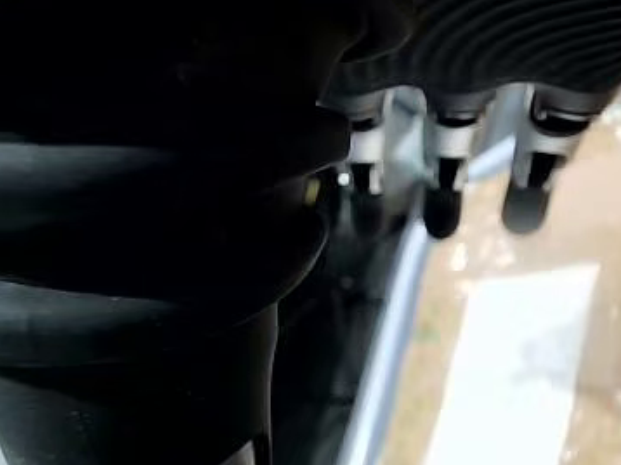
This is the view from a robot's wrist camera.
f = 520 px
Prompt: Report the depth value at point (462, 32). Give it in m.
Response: 0.089 metres

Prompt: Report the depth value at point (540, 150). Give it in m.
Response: 0.146 metres

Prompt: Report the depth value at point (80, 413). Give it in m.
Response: 0.065 metres

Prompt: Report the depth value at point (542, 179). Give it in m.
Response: 0.160 metres

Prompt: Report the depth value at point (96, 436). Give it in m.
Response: 0.066 metres

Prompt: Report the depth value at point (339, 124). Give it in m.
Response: 0.071 metres

